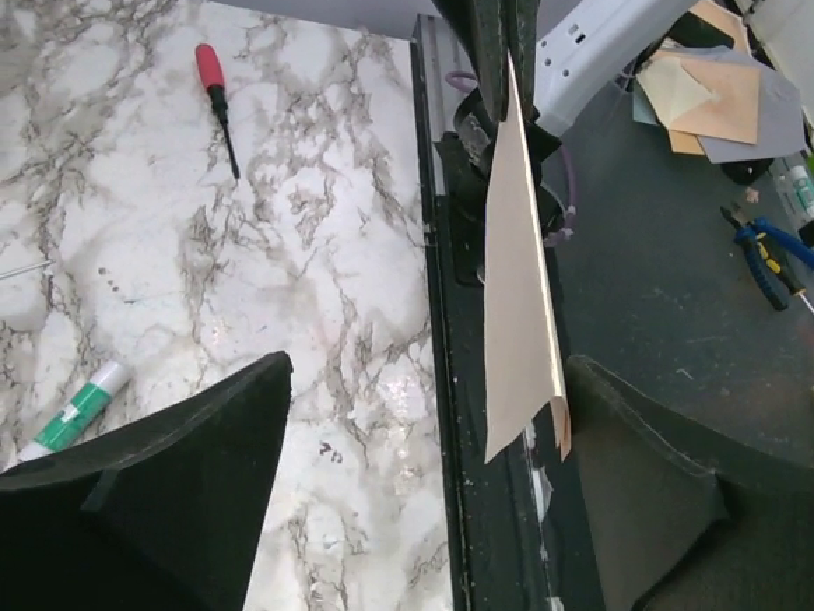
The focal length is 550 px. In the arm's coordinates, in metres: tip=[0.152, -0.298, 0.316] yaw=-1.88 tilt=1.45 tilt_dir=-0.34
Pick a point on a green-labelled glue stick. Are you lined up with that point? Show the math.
Green-labelled glue stick: pixel (66, 425)
Spot straight below the gripper: (335, 542)
Gap right in the picture ≈ -0.188 m
Gap up in the picture ≈ 0.060 m
Picture right, in the arm's axes = (cos(yaw), sin(yaw)) = (cos(-1.88), sin(-1.88)) = (-0.304, -0.953)
Picture up, in the arm's axes = (-sin(yaw), cos(yaw)) = (0.953, -0.304)
Move = gap right · picture right + gap up · picture up = -0.188 · (-0.304, -0.953) + 0.060 · (0.953, -0.304) = (0.114, 0.161) m
New position = tip + move = (0.152, -0.298) + (0.114, 0.161) = (0.266, -0.137) m
Length of the move = √(0.114² + 0.161²) = 0.197 m
Lined up (within 0.02 m)? 0.197 ≥ 0.02, so no
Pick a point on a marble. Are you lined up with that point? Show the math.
Marble: pixel (188, 271)
Spot straight below the gripper: (335, 542)
Gap right in the picture ≈ -0.147 m
Gap up in the picture ≈ 0.204 m
Picture right, in the arm's axes = (cos(yaw), sin(yaw)) = (cos(-1.88), sin(-1.88)) = (-0.304, -0.953)
Picture up, in the arm's axes = (-sin(yaw), cos(yaw)) = (0.953, -0.304)
Move = gap right · picture right + gap up · picture up = -0.147 · (-0.304, -0.953) + 0.204 · (0.953, -0.304) = (0.239, 0.078) m
New position = tip + move = (0.152, -0.298) + (0.239, 0.078) = (0.391, -0.220) m
Length of the move = √(0.239² + 0.078²) = 0.251 m
Lined up (within 0.02 m)? 0.251 ≥ 0.02, so no
